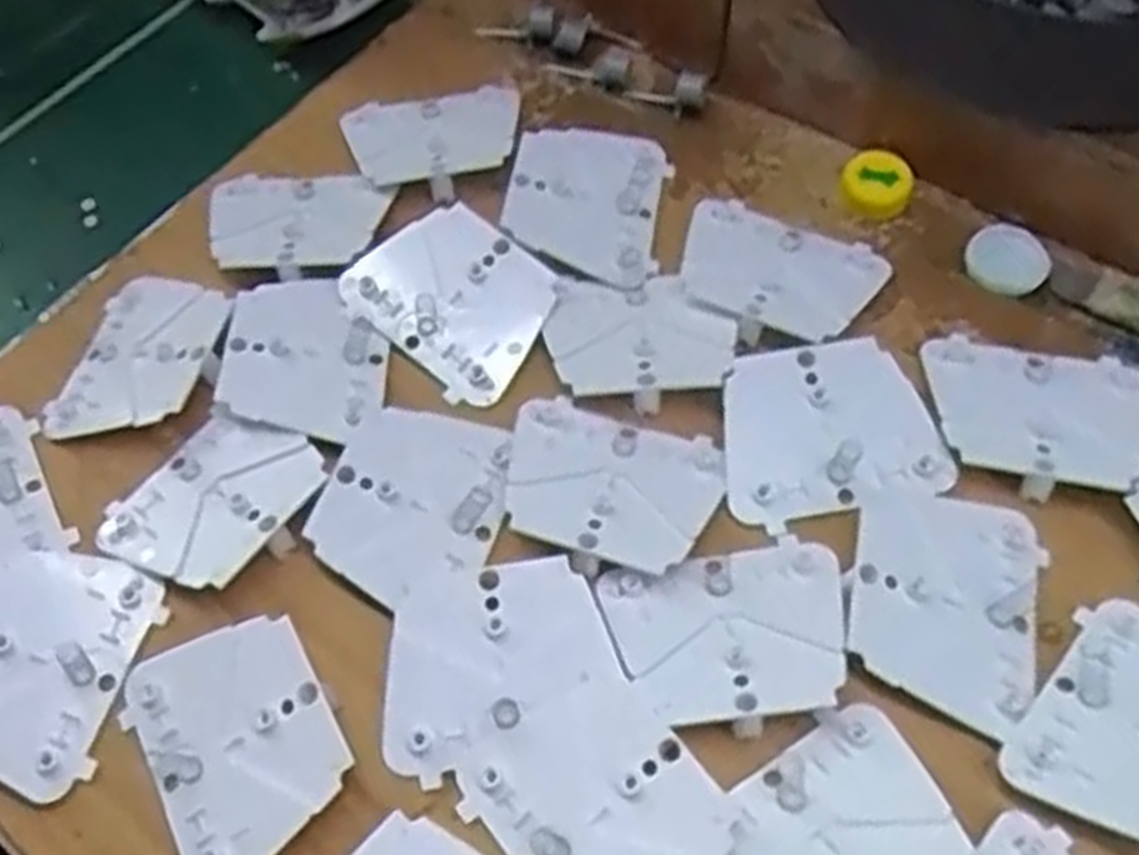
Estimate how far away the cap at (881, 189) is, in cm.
52.6
